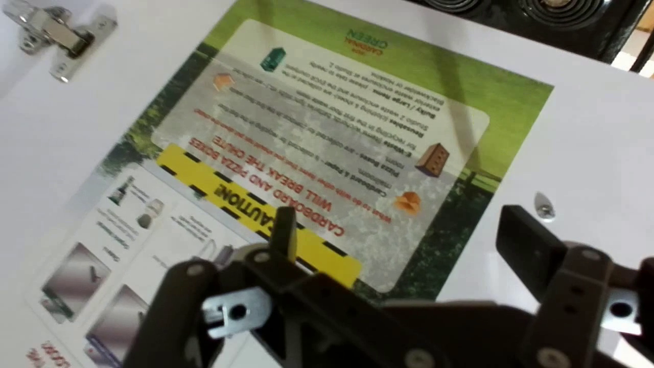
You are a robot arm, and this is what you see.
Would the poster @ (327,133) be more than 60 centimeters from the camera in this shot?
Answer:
nope
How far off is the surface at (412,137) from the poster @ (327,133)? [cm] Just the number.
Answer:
6.5
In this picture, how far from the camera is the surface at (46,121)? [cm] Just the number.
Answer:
32.1
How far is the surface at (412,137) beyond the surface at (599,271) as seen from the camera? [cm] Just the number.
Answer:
17.2
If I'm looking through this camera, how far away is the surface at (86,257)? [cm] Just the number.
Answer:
28.4
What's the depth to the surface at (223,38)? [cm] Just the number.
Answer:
33.7
